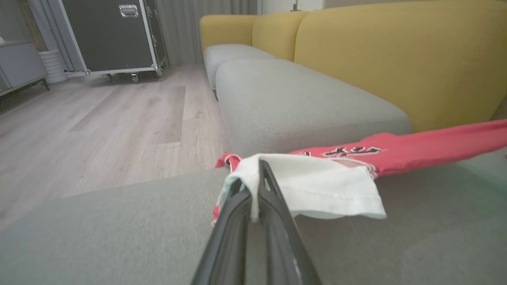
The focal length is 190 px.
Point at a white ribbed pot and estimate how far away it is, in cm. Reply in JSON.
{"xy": [50, 56], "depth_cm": 203.4}
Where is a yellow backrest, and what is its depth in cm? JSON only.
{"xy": [418, 52], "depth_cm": 62.5}
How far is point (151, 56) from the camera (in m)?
2.024
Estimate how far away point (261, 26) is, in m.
2.039
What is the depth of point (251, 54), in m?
1.627
